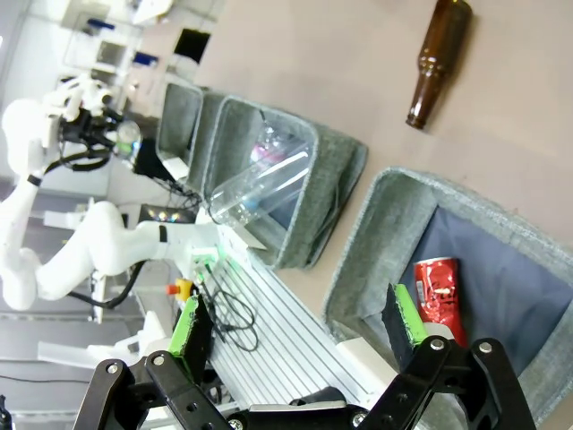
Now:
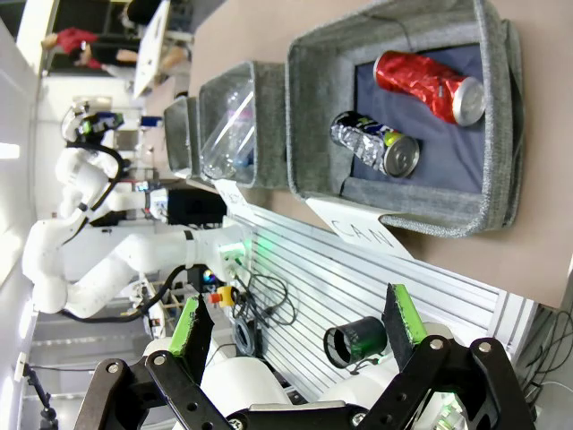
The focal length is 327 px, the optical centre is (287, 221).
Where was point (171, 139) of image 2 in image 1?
[168, 117]
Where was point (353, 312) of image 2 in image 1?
[321, 377]
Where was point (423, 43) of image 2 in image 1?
[525, 248]
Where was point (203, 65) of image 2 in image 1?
[229, 45]
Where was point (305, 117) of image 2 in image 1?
[363, 246]
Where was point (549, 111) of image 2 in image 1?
out of view
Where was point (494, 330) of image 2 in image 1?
out of view
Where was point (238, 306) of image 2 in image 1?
hidden
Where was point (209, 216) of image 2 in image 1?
hidden
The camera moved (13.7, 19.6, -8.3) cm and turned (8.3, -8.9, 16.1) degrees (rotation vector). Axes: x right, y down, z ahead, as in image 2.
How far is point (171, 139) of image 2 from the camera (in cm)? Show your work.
Match in image 1: (168, 117)
Lens distortion: too large to triangulate
Depth by eye ≈ 104.4 cm
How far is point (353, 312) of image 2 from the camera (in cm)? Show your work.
Match in image 1: (321, 377)
Lens distortion: too large to triangulate
Depth by eye ≈ 68.3 cm
